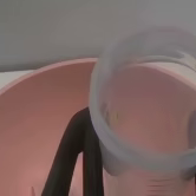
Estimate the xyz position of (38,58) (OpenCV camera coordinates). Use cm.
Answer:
(-4.7, -3.0, 31.0)

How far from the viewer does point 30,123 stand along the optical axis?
22.4cm

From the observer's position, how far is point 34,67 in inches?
12.52

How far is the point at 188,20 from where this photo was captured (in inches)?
11.50

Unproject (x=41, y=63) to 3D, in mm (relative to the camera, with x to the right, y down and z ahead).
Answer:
(-45, -27, 314)

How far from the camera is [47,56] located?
1.012ft

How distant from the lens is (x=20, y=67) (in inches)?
12.47

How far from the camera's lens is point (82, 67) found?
225 mm

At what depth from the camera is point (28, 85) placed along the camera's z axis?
0.713 feet

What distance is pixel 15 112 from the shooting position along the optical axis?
0.711 feet

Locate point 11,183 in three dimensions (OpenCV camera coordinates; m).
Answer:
(-0.050, 0.050, 0.220)

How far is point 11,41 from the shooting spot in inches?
11.57
